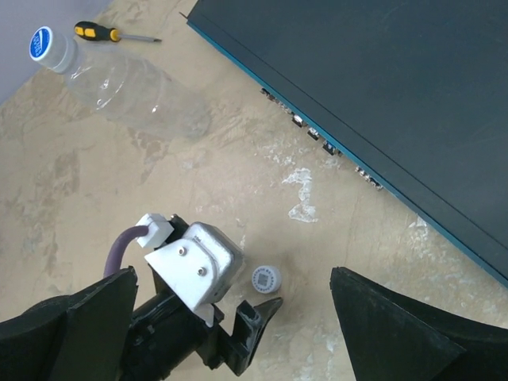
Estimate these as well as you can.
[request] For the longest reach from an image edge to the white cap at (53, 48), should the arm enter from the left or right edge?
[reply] right
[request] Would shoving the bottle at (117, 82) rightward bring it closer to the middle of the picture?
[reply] yes
